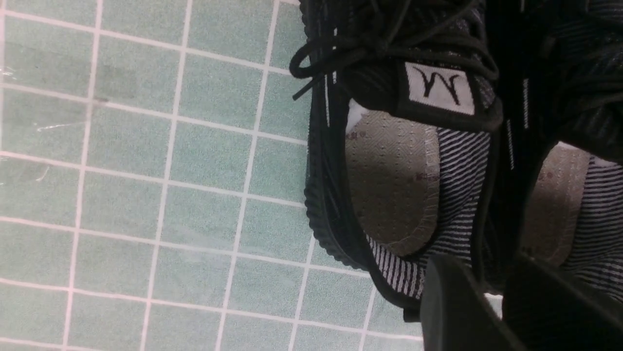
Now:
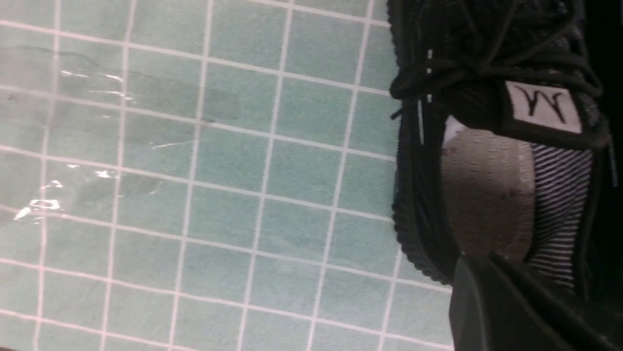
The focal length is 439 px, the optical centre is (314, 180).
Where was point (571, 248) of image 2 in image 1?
[470, 230]
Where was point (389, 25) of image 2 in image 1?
[298, 3]
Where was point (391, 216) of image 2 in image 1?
[303, 202]
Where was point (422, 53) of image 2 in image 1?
[328, 32]
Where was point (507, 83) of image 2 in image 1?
[406, 64]
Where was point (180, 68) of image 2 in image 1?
[68, 39]
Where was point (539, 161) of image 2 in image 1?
[443, 145]
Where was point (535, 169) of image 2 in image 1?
[440, 153]
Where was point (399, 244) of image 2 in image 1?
[311, 231]
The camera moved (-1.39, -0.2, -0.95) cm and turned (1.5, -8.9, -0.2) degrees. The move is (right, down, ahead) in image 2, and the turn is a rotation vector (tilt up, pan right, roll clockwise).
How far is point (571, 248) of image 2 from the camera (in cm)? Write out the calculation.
Same point in image 1: (470, 230)
Lens distortion: small
Corrected for the turn = (470, 230) rotated by (-1.5, 8.9, 0.2) degrees = (553, 246)
Shift in x = 553 - 571 = -18 px
Pixels from centre = 553 - 314 = 239 px
Depth = (focal length * move right - pixels from centre * move ahead) / shift = (439 * (-1.39) - 239 * (-0.95)) / (-18) = (-610.21 - (-227.05)) / (-18) = -383.16 / (-18) = 21.3 cm
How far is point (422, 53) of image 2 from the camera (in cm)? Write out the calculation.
Same point in image 1: (328, 32)
Lens distortion: small
Corrected for the turn = (328, 32) rotated by (-1.5, 8.9, 0.2) degrees = (397, 42)
Shift in x = 397 - 422 = -25 px
Pixels from centre = 397 - 314 = 83 px
Depth = (focal length * move right - pixels from centre * move ahead) / shift = (439 * (-1.39) - 83 * (-0.95)) / (-25) = (-610.21 - (-78.85)) / (-25) = -531.36 / (-25) = 21.3 cm
